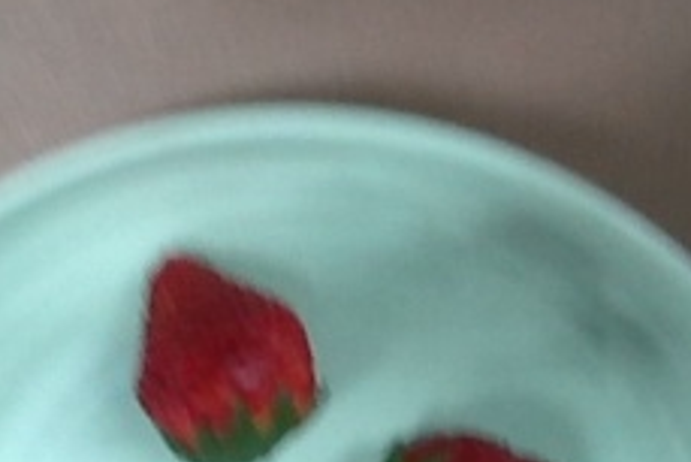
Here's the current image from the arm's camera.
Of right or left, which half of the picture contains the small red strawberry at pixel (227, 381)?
left
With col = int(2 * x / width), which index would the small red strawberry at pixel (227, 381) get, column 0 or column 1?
column 0
